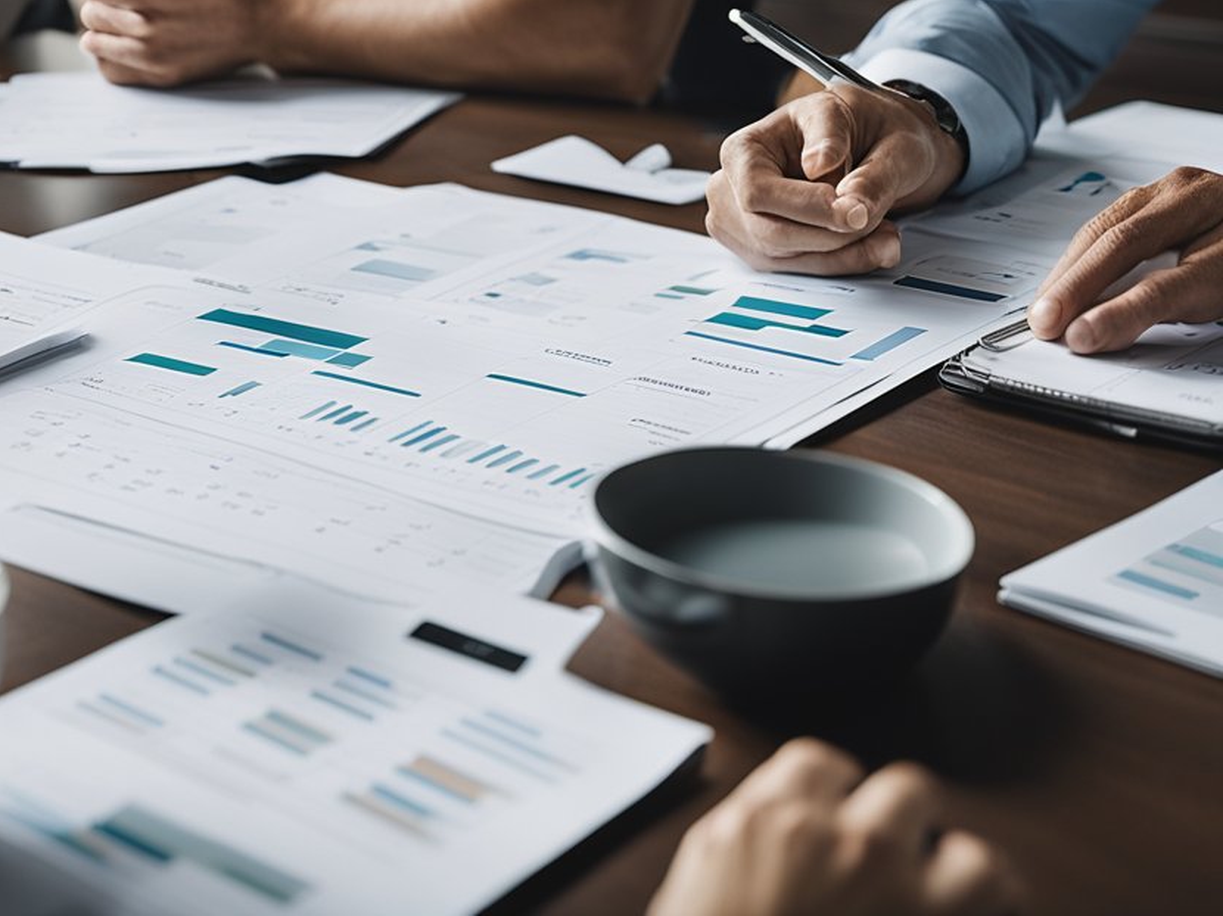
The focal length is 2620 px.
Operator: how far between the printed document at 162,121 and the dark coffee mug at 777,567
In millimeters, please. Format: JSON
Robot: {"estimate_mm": 649}
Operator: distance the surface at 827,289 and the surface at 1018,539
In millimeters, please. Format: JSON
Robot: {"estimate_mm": 229}
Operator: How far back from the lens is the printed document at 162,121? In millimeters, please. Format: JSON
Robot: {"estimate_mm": 1369}
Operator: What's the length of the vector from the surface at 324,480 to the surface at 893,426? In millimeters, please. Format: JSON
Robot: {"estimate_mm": 211}
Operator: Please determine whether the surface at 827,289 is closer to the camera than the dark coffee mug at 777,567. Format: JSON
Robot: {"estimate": false}
